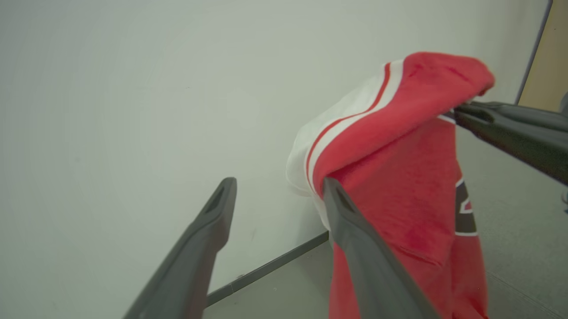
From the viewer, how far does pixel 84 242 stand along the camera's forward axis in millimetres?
389

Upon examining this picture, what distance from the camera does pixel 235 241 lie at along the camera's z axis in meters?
0.58

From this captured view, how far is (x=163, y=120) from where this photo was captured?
38.9 centimetres

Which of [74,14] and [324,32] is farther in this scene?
[324,32]

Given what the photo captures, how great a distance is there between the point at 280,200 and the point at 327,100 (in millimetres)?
303

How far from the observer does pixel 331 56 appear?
1.690ft

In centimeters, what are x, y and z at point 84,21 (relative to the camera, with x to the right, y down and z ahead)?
(-28.9, -19.1, 28.9)

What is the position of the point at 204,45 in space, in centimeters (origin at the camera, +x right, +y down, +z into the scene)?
(-14.4, -19.4, 37.9)

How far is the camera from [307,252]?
2.482 feet

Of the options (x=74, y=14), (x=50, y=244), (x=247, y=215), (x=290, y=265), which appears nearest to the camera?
(x=74, y=14)

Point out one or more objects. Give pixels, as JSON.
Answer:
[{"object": "jersey", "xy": [399, 133]}]

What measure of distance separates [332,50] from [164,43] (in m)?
0.36

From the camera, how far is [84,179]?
35.6cm

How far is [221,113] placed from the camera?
17.24 inches

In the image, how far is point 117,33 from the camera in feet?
1.03

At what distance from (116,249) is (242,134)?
1.151 feet

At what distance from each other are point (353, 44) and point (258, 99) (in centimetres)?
28.4

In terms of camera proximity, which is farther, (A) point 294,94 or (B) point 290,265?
(B) point 290,265
